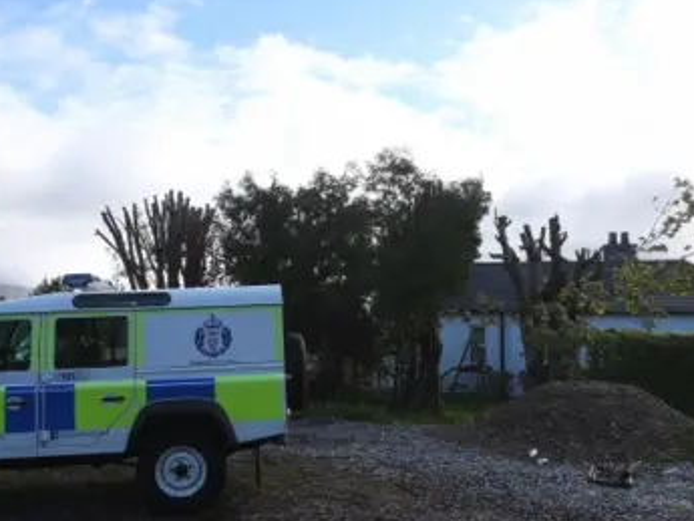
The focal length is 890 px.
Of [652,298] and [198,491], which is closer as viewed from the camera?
[198,491]

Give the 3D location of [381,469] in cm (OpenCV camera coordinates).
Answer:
(47, 292, 1250)

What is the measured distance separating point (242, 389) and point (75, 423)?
178 cm

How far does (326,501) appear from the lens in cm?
1017

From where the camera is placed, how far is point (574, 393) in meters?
16.8

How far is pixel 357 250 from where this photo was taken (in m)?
23.3

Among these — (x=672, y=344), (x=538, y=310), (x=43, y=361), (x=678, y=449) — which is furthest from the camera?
(x=538, y=310)

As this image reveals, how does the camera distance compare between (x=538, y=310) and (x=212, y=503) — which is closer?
(x=212, y=503)

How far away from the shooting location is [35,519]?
30.4 feet

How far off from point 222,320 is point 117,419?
1503mm

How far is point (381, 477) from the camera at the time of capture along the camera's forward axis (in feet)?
38.9

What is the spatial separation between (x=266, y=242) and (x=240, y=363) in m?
14.0

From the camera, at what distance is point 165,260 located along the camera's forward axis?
2133 centimetres

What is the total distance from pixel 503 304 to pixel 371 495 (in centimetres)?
2596

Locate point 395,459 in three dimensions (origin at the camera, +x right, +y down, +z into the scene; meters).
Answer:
(0.72, 3.00, 13.50)

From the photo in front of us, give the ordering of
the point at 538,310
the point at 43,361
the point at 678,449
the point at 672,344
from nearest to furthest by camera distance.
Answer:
the point at 43,361, the point at 678,449, the point at 672,344, the point at 538,310

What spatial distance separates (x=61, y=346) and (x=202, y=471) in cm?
200

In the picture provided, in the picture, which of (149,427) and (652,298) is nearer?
(149,427)

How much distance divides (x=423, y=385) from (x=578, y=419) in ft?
27.3

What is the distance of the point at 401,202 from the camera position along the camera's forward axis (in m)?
23.7

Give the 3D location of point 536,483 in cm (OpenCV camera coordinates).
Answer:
(251, 297, 1197)

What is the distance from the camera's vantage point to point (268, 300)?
978cm

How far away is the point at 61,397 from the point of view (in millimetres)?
9314
